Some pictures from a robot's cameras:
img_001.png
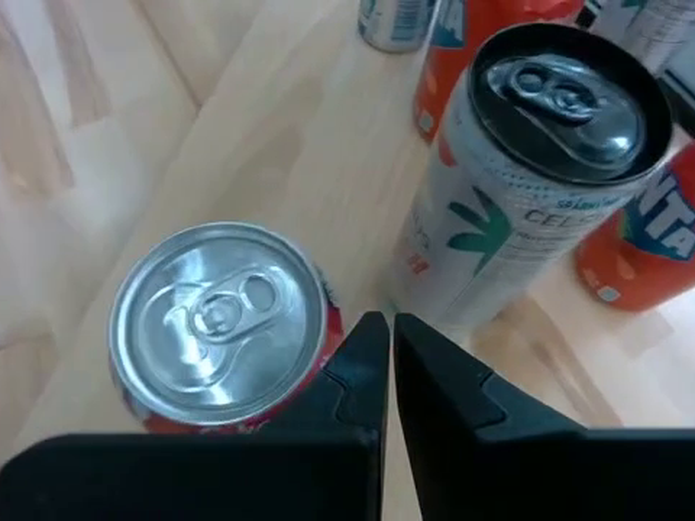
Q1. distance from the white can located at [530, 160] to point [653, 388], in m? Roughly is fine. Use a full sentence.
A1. The direct distance between the white can located at [530, 160] and point [653, 388] works out to 0.26 metres.

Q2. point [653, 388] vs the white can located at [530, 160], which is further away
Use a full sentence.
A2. Of point [653, 388] and the white can located at [530, 160], the one sitting further away is point [653, 388].

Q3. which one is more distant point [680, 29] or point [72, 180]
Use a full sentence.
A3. From the camera's viewpoint, the farther of point [680, 29] and point [72, 180] is point [72, 180].

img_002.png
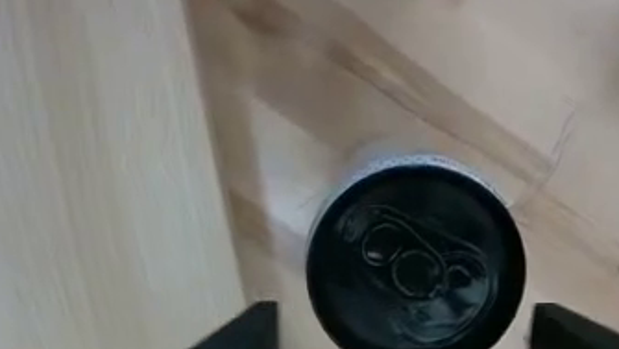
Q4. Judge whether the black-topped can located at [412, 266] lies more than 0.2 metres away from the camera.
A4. no

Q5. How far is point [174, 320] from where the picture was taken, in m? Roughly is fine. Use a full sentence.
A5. Relative to the camera, point [174, 320] sits at a depth of 0.27 metres.

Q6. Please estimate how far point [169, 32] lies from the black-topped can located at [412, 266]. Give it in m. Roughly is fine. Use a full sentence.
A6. Between point [169, 32] and the black-topped can located at [412, 266], the distance is 0.16 metres.

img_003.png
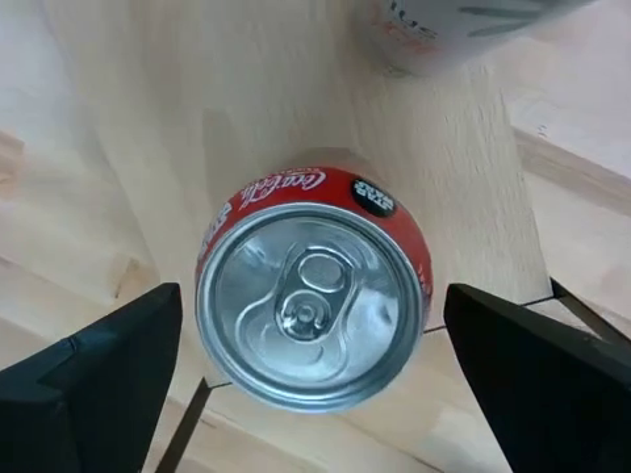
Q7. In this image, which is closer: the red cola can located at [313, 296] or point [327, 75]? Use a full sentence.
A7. Depth-wise, of the red cola can located at [313, 296] and point [327, 75], the nearer is the red cola can located at [313, 296].

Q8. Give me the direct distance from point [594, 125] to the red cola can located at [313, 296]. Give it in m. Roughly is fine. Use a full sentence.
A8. Between point [594, 125] and the red cola can located at [313, 296], the distance is 0.23 metres.

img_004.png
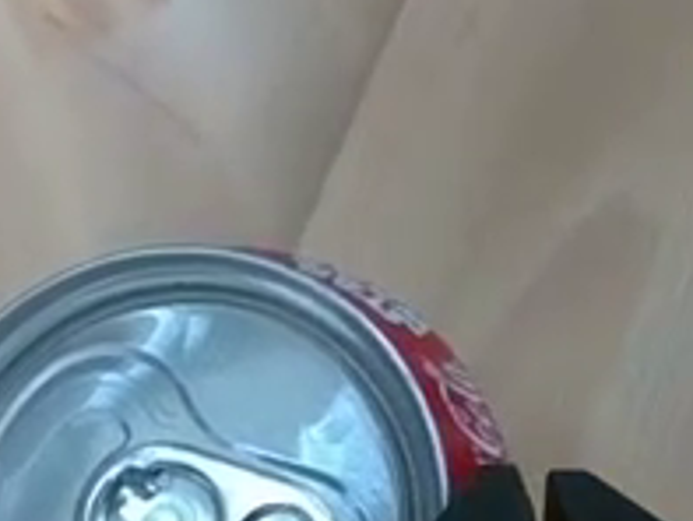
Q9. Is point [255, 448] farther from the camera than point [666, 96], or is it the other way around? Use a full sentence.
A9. In this photo, of point [255, 448] and point [666, 96], the more distant one is point [666, 96].

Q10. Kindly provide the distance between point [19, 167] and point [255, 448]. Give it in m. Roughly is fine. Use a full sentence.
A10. The 3D distance between point [19, 167] and point [255, 448] comes to 0.22 metres.

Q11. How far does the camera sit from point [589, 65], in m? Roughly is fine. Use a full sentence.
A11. The range from the camera to point [589, 65] is 0.25 metres.

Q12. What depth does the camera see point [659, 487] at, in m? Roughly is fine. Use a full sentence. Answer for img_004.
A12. Along the camera's viewing axis, point [659, 487] is 0.22 metres out.

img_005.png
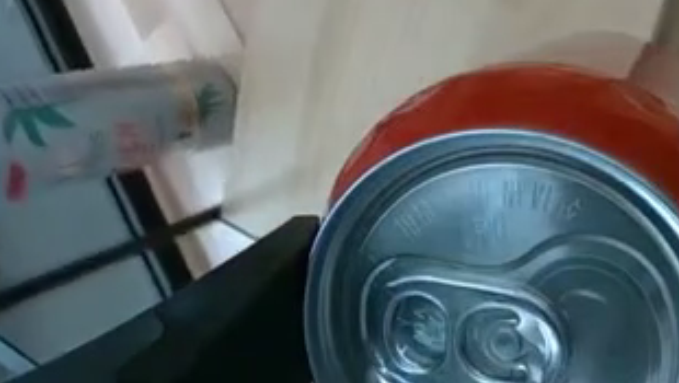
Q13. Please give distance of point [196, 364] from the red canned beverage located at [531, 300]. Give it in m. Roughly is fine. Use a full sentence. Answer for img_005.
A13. A string stretched from point [196, 364] to the red canned beverage located at [531, 300] would measure 0.04 metres.

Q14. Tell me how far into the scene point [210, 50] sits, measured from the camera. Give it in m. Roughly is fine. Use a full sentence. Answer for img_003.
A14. The camera is separated from point [210, 50] by 0.20 metres.

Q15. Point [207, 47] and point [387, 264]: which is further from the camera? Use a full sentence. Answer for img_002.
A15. Between point [207, 47] and point [387, 264], the object deeper in the scene is point [207, 47].

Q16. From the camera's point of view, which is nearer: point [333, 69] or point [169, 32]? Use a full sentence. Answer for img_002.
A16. Of point [333, 69] and point [169, 32], the camera is closer to point [169, 32].

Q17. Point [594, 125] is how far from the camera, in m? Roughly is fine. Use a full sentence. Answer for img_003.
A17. The camera is separated from point [594, 125] by 0.25 metres.

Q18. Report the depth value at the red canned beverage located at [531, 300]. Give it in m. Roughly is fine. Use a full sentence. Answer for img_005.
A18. The distance from the camera to the red canned beverage located at [531, 300] is 0.08 metres.

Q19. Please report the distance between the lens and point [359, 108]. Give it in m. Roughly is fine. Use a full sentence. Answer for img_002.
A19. The z-distance from the camera to point [359, 108] is 0.30 metres.

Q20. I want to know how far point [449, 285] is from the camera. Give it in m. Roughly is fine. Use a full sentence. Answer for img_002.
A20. From where the picture was taken, point [449, 285] is about 0.15 metres away.

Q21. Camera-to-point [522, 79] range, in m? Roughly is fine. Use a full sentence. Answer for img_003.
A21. Point [522, 79] lies at roughly 0.24 metres from the camera.

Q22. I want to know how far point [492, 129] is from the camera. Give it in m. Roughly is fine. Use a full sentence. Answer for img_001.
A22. Point [492, 129] lies at roughly 0.11 metres from the camera.

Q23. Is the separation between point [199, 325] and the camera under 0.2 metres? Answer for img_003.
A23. yes

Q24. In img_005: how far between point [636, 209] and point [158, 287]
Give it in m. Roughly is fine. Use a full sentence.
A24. From point [636, 209] to point [158, 287] it is 0.47 metres.

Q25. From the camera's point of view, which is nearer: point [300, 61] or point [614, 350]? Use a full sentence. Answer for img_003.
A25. Comparing how far point [300, 61] and point [614, 350] are from the camera, the nearer is point [614, 350].

